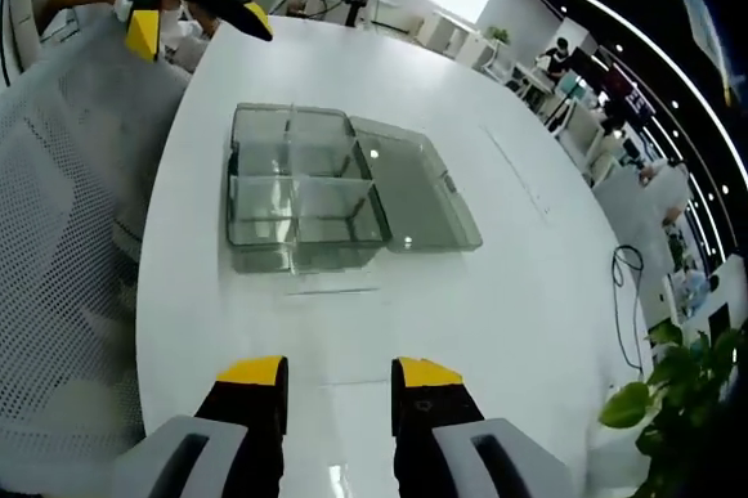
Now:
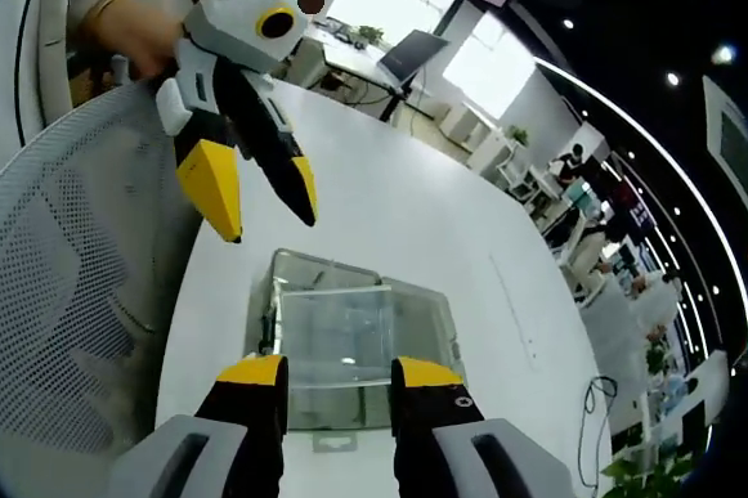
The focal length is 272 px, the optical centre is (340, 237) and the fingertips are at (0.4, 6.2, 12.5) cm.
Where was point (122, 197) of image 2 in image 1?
[104, 121]
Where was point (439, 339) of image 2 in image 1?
[429, 173]
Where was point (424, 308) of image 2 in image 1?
[406, 148]
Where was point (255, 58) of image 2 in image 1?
out of view
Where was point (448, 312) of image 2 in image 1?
[434, 152]
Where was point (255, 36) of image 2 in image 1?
out of view
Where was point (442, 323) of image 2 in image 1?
[429, 162]
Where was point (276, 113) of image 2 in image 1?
out of view
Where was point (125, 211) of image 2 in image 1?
[108, 134]
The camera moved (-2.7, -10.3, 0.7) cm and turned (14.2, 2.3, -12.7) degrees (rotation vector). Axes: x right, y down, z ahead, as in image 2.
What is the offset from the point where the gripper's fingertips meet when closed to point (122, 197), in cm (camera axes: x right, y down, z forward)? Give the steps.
Same point in image 1: (104, 121)
Lens distortion: too large to triangulate
Estimated depth ≈ 18.3 cm
Right of the camera ≈ -19.3 cm
Down from the camera ≈ -3.6 cm
Offset = (right, down, depth) - fingertips = (-19.3, -3.6, 18.3) - (0.4, 6.2, 12.5) = (-19.7, -9.8, 5.8) cm
Between the fingers? no
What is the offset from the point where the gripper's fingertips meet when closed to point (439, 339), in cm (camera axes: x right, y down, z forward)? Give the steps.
Same point in image 1: (429, 173)
Lens distortion: too large to triangulate
Estimated depth ≈ 30.2 cm
Right of the camera ≈ 12.1 cm
Down from the camera ≈ 12.5 cm
Offset = (right, down, depth) - fingertips = (12.1, 12.5, 30.2) - (0.4, 6.2, 12.5) = (11.7, 6.3, 17.7) cm
Between the fingers? no
